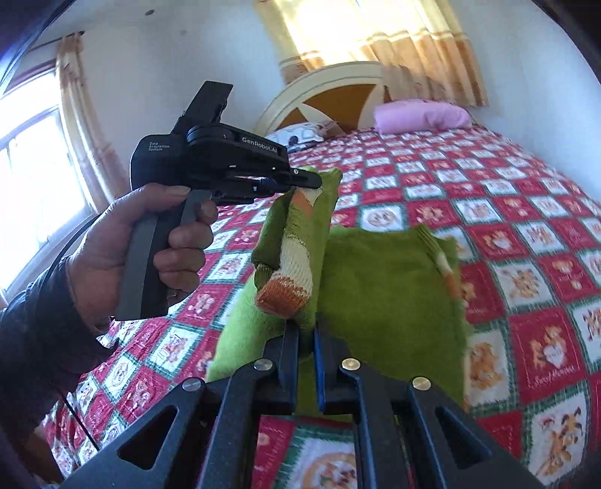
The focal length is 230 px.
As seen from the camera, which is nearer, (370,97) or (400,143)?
(400,143)

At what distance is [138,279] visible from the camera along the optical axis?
0.399 feet

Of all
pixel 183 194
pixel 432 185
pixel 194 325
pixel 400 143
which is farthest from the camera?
pixel 400 143

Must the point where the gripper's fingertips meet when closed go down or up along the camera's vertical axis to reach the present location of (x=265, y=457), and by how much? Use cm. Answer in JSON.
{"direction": "down", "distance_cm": 12.3}

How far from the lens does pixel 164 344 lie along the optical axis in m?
0.286

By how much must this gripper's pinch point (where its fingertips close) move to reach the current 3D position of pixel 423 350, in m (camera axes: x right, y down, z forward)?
(0.094, 0.035, 0.026)

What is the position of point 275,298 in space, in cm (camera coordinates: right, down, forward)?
(-1.4, 2.0, 11.9)

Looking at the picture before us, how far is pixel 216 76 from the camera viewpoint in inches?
56.76

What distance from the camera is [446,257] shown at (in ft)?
0.751

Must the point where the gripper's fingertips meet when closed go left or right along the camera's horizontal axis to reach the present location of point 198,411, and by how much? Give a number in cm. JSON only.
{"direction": "left", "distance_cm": 3.4}

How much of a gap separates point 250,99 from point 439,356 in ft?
6.650

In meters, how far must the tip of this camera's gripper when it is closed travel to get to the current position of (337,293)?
0.120

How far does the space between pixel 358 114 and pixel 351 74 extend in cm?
30.6

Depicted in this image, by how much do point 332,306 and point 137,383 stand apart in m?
0.293

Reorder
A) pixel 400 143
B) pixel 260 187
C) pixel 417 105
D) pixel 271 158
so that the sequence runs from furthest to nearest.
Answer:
pixel 417 105 > pixel 400 143 > pixel 260 187 > pixel 271 158

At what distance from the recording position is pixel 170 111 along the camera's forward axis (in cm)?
156.2

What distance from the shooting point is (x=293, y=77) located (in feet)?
4.287

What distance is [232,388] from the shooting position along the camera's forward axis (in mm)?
64

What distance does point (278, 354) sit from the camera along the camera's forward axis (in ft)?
0.298

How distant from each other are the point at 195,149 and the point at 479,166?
64.1cm

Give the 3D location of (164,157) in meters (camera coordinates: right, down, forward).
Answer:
(-0.085, -0.062, 0.114)

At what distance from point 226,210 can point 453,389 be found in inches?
28.91

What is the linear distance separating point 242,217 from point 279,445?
54.4cm

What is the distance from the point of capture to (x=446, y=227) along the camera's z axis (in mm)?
297

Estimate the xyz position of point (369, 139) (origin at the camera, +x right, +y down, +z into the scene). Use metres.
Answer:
(0.335, -0.600, 1.012)

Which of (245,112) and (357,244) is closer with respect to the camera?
(357,244)

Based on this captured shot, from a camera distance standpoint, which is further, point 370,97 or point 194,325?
point 370,97
